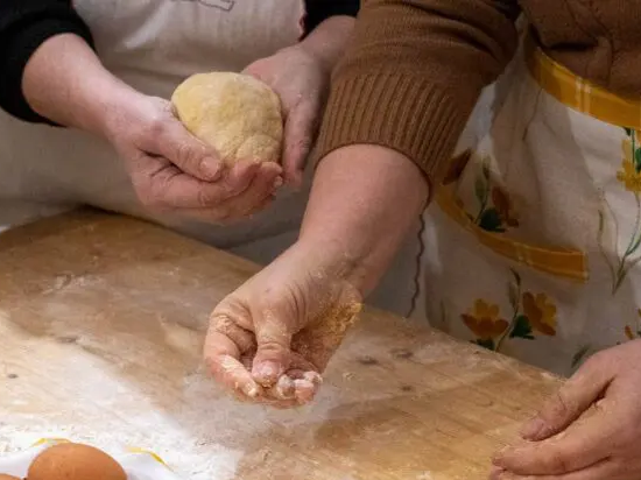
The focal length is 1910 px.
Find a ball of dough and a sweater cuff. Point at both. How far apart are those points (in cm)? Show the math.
Ball of dough: pixel (231, 114), depth ≈ 129.5 cm
Sweater cuff: pixel (395, 117), depth ≈ 122.4 cm
Offset across the image ≈ 10.1 cm
Depth offset = 129.5 - 122.4 = 7.1 cm
Distance = sqrt(offset across the image^2 + depth offset^2) = sqrt(10.1^2 + 7.1^2) = 12.3 cm
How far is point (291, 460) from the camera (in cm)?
115.1
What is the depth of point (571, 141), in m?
1.245
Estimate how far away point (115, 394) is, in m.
1.222
